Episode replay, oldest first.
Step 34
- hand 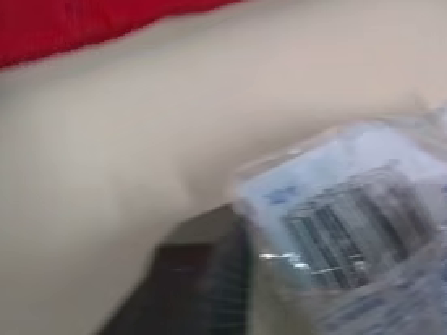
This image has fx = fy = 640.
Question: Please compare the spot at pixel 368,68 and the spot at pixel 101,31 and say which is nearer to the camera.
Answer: spot at pixel 101,31

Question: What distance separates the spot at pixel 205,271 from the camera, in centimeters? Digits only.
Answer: 7.3

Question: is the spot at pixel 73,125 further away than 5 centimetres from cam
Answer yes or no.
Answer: yes

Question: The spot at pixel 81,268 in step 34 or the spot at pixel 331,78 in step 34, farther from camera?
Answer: spot at pixel 331,78 in step 34

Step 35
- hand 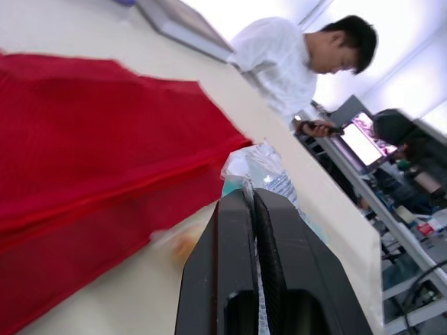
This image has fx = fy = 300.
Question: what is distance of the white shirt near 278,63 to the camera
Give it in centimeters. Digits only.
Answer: 105.0

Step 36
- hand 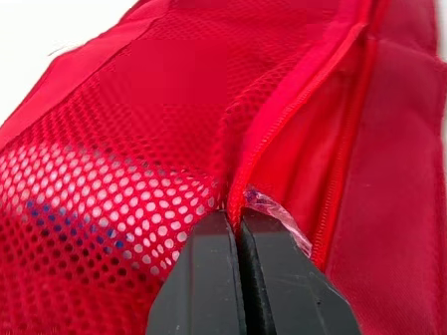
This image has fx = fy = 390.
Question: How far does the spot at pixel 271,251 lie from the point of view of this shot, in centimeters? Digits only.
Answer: 7.1

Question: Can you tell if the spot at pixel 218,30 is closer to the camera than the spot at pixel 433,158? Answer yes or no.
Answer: no

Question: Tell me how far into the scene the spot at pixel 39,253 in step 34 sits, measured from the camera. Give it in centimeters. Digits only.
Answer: 8.6

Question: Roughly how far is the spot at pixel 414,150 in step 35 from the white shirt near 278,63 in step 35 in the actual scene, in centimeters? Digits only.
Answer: 86.3

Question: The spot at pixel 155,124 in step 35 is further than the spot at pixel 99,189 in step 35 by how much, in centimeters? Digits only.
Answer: 10.2

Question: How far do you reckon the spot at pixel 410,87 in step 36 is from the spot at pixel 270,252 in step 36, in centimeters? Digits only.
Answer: 12.9

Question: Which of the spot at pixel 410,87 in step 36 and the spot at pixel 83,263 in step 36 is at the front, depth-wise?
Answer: spot at pixel 83,263 in step 36

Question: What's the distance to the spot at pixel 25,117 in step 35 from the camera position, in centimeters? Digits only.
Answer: 18.0

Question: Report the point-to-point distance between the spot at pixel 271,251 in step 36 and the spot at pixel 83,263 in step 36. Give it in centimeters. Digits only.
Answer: 5.7

